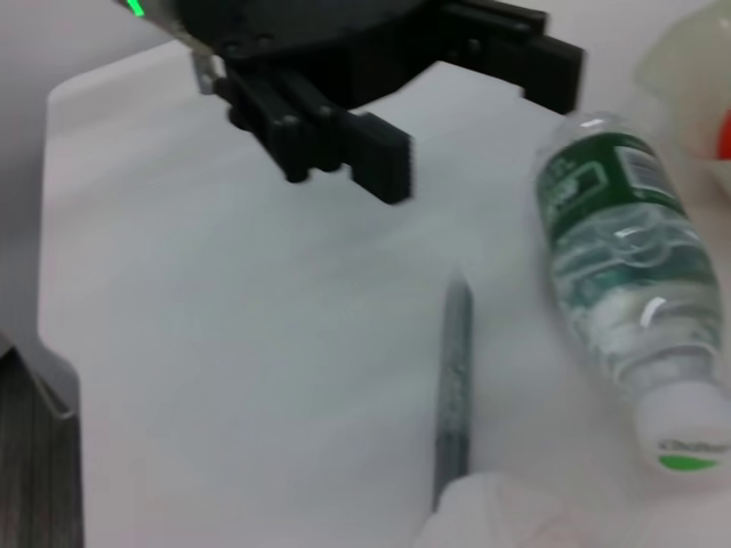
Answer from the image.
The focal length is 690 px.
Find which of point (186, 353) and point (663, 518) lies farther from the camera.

point (186, 353)

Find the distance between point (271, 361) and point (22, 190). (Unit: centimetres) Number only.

55.3

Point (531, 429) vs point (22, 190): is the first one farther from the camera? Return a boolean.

False

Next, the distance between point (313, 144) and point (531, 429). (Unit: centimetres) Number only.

15.7

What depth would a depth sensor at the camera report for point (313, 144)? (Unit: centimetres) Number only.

19.2

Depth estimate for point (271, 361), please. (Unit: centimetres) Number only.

34.5

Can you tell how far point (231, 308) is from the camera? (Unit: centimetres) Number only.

38.2

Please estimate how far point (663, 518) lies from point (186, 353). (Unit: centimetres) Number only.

23.6

